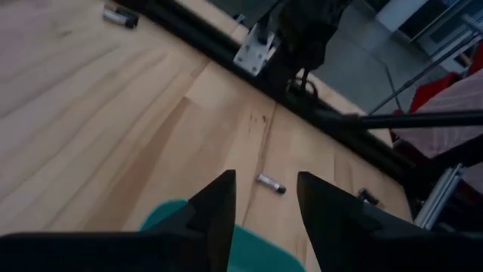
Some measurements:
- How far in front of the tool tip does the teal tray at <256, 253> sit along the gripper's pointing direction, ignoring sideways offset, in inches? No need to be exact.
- 3 inches
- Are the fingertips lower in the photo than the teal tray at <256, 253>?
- no
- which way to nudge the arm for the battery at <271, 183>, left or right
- right
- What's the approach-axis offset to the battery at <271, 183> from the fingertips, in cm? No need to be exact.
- 19 centimetres
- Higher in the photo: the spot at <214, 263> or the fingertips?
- the fingertips
